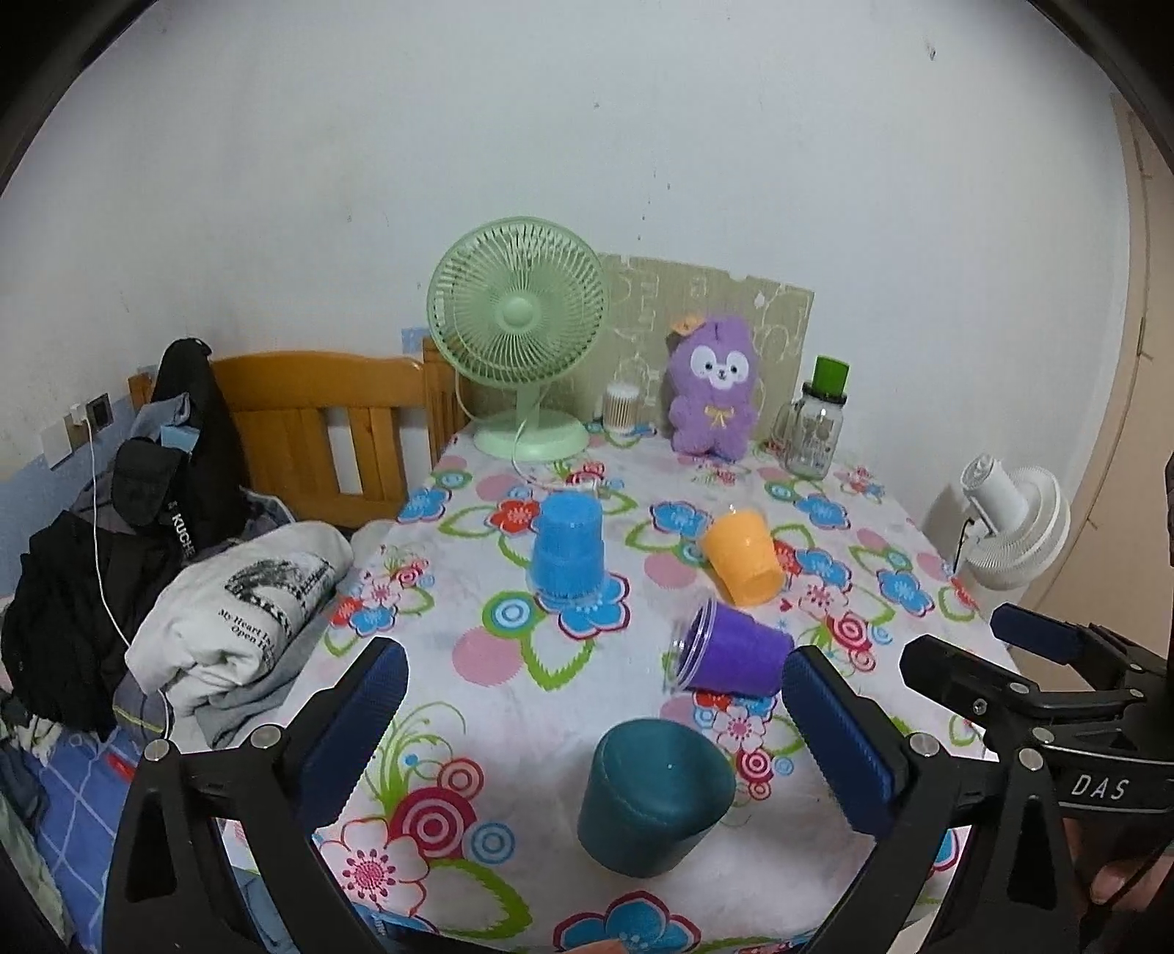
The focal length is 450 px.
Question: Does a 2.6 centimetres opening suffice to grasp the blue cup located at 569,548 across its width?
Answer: nope

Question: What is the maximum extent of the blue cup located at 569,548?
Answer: 9.6 centimetres

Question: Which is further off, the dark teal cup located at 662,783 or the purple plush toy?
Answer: the purple plush toy

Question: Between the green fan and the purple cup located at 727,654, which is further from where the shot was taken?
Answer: the green fan

